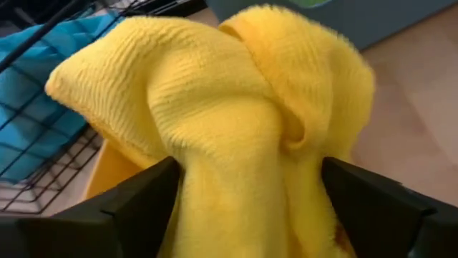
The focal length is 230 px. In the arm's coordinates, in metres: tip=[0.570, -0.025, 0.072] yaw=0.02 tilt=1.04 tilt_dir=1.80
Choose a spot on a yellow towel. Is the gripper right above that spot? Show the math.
Yellow towel: at (243, 187)
Going straight down, the gripper lands at: (252, 171)
Gap right in the image ≈ 0.003 m
Gap up in the image ≈ -0.019 m
Image right, in the arm's axes = (cos(yaw), sin(yaw)) = (cos(0.02), sin(0.02)) = (1.000, 0.020)
Image up, in the arm's axes = (-sin(yaw), cos(yaw)) = (-0.020, 1.000)
Move = gap right · image right + gap up · image up = 0.003 · (1.000, 0.020) + (-0.019) · (-0.020, 1.000) = (0.003, -0.019) m
Goal = tip + move = (0.570, -0.025) + (0.003, -0.019) = (0.573, -0.044) m
Distance to move = √(0.003² + (-0.019)²) = 0.019 m
Lined up (within 0.02 m)? 0.019 < 0.02, so yes
